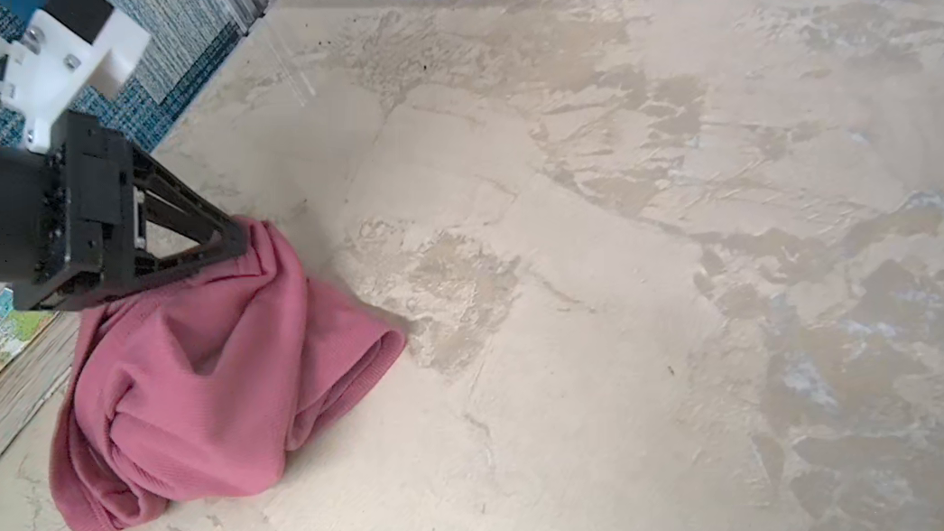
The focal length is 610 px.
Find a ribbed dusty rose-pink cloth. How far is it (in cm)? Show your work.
Pixel: (225, 363)
Endpoints: (50, 473), (349, 298)
Size in the image = sqrt((349 - 50)**2 + (473 - 298)**2) = 346 px
True size ~ 18.9 cm
Distance from the camera = focal length * true size / size in the image = 610 * 18.9 / 346 = 33.3 cm
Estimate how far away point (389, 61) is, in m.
0.509
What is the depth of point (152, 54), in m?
0.660
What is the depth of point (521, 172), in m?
0.384
